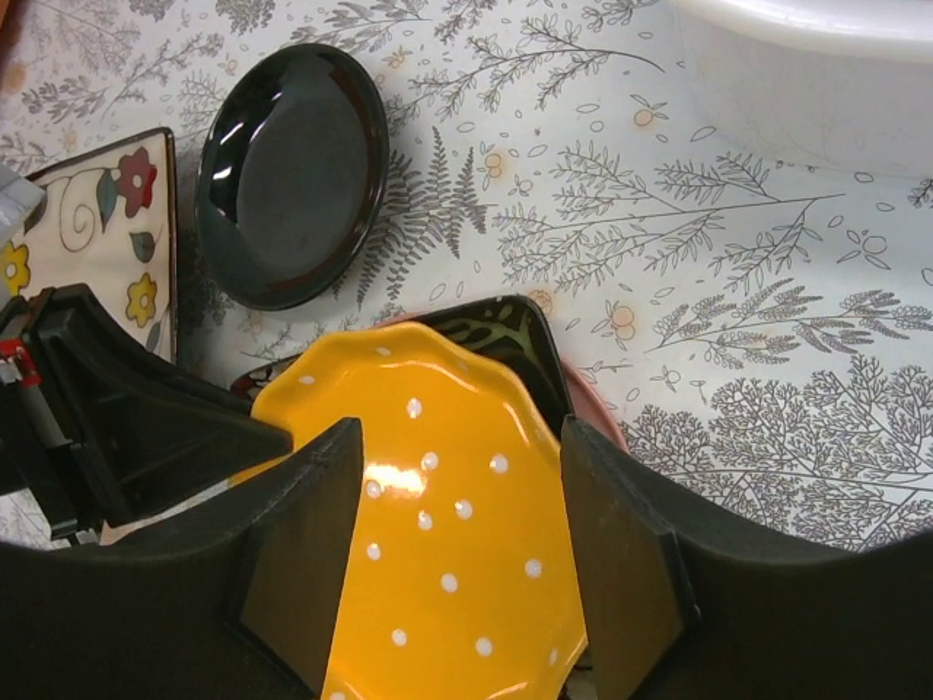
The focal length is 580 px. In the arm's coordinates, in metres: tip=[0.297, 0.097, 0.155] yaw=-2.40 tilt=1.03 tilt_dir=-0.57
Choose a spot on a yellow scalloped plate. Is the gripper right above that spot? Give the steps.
Yellow scalloped plate: at (461, 608)
Going straight down, the gripper lands at: (555, 425)
Error right in the picture ≈ -0.045 m
Error up in the picture ≈ -0.081 m
Picture right, in the arm's axes = (cos(yaw), sin(yaw)) = (cos(-2.40), sin(-2.40)) = (-0.737, -0.675)
Picture up, in the arm's axes = (-sin(yaw), cos(yaw)) = (0.675, -0.737)
Move = error right × picture right + error up × picture up = -0.045 × (-0.737, -0.675) + (-0.081) × (0.675, -0.737) = (-0.022, 0.090) m
Target = tip + move = (0.297, 0.097) + (-0.022, 0.090) = (0.275, 0.187) m
Distance to move = √((-0.022)² + 0.090²) = 0.093 m
Lined up (within 0.02 m)? 0.093 ≥ 0.02, so no
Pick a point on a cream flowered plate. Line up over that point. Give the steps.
Cream flowered plate: at (102, 232)
Going straight down, the gripper lands at: (555, 425)
Error right in the picture ≈ -0.318 m
Error up in the picture ≈ 0.128 m
Picture right, in the arm's axes = (cos(yaw), sin(yaw)) = (cos(-2.40), sin(-2.40)) = (-0.737, -0.675)
Picture up, in the arm's axes = (-sin(yaw), cos(yaw)) = (0.675, -0.737)
Move = error right × picture right + error up × picture up = -0.318 × (-0.737, -0.675) + 0.128 × (0.675, -0.737) = (0.321, 0.120) m
Target = tip + move = (0.297, 0.097) + (0.321, 0.120) = (0.618, 0.217) m
Distance to move = √(0.321² + 0.120²) = 0.343 m
Lined up already (within 0.02 m)? 0.343 ≥ 0.02, so no
